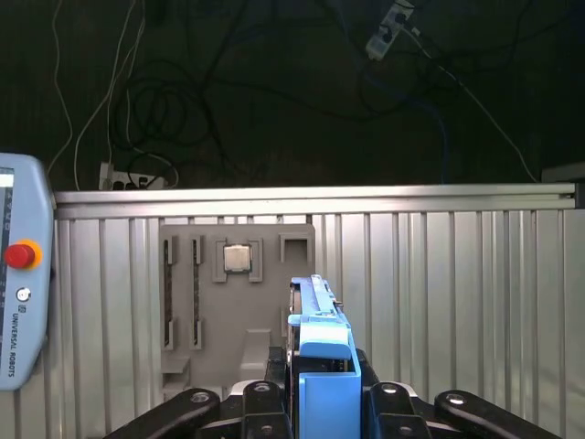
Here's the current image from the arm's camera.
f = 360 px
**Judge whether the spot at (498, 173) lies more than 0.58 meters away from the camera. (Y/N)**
Y.

